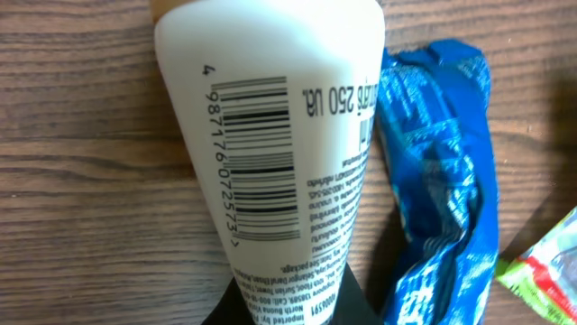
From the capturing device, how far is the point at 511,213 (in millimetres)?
156

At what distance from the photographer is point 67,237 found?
4.99 inches

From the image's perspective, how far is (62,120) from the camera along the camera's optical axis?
11.8 cm

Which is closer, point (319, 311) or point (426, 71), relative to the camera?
point (319, 311)

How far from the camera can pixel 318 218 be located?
0.060 metres

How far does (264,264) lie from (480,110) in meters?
0.114

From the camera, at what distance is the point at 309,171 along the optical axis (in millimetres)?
56

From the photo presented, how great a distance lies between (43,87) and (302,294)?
0.416 ft

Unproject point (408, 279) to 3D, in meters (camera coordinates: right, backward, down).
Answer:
(0.052, -0.128, 0.051)

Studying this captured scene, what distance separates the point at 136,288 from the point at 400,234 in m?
0.130

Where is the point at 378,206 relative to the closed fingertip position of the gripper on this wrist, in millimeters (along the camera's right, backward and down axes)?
(44, -49, -13)

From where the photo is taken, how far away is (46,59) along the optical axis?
0.113 m

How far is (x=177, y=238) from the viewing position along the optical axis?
0.134 metres

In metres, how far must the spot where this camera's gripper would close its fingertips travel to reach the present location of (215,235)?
0.053

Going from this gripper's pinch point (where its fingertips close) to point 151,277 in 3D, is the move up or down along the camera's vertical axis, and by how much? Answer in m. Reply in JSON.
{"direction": "down", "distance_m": 0.019}

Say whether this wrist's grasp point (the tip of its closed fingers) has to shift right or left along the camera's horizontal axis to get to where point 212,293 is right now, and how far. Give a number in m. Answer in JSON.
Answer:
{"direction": "left", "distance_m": 0.037}

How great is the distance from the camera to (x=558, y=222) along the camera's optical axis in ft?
0.530

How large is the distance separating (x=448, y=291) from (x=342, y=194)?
101 mm

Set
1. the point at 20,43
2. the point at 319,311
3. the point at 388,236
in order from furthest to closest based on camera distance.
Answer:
the point at 388,236 → the point at 20,43 → the point at 319,311

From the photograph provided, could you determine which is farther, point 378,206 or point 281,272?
point 378,206

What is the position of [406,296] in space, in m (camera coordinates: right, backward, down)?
(0.051, -0.128, 0.059)

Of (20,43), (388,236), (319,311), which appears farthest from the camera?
(388,236)

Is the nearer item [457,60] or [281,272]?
[281,272]

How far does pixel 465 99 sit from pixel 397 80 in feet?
0.099

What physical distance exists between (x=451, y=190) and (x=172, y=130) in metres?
0.122

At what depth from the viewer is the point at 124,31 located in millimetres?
115

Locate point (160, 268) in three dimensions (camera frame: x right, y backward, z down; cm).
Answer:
(-6.0, -13.5, 4.9)
